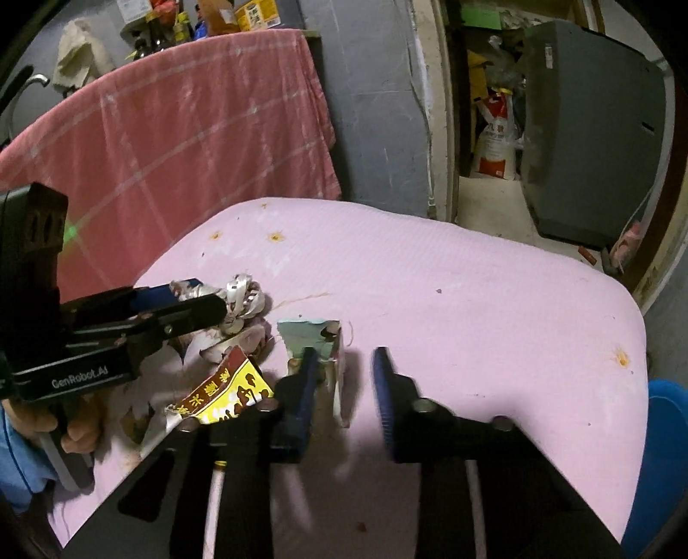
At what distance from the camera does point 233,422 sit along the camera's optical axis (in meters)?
0.07

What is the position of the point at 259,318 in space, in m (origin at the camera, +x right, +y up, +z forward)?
(-0.053, -0.021, 0.166)

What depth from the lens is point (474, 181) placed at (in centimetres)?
119.4

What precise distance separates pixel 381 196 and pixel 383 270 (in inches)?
21.15

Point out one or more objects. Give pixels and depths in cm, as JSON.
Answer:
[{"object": "torn carton", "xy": [316, 339], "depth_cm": 12.6}]

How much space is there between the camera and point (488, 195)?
109.3 centimetres

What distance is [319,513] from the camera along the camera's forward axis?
0.08 metres

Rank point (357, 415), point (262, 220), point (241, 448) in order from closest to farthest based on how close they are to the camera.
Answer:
point (241, 448)
point (357, 415)
point (262, 220)

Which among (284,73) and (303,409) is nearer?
(303,409)

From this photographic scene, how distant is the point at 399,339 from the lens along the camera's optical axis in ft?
0.46

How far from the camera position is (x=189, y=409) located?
0.10 m

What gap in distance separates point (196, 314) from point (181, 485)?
0.10 metres

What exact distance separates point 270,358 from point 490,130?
1.47 metres

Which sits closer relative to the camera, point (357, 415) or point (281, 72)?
point (357, 415)

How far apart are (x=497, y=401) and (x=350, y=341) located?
8.5 cm

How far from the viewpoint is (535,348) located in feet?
0.36

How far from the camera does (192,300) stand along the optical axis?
129mm

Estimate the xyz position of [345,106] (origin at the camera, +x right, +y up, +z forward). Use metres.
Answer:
(0.009, 0.413, 0.504)
